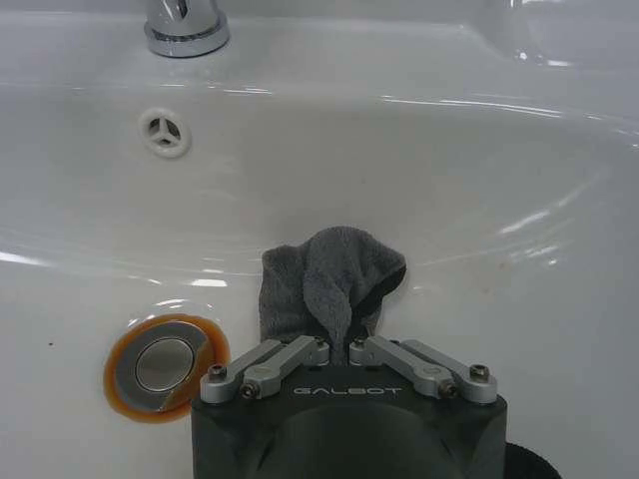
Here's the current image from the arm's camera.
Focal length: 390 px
What is the depth value of the drain at (159, 364), in centimetres?
22.9 centimetres

Let me know the depth of the towel at (333, 278). (Unit: centimetres)
19.4 centimetres

Quick check: how far is the towel at (333, 278) from point (41, 237), in centimetres?
19.9 centimetres

Point (482, 305) to the drain at (159, 364), how far, in centimetres?
19.7 centimetres

what is distance between point (362, 387) and point (186, 120)
(Unit: centimetres)
16.7 centimetres

